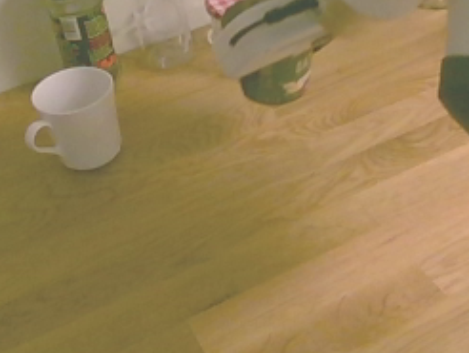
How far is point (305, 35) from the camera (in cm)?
61.4
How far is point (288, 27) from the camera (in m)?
0.57
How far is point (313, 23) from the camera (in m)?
0.58
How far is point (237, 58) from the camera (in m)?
0.59
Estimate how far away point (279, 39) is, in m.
0.57
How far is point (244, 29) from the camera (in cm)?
55.5
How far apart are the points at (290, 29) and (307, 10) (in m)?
0.02
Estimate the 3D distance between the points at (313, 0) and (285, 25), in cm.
2.9
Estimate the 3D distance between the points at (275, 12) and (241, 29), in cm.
2.9
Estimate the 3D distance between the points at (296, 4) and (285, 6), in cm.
1.0
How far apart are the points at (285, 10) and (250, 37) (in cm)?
3.5
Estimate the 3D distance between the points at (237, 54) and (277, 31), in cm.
4.2
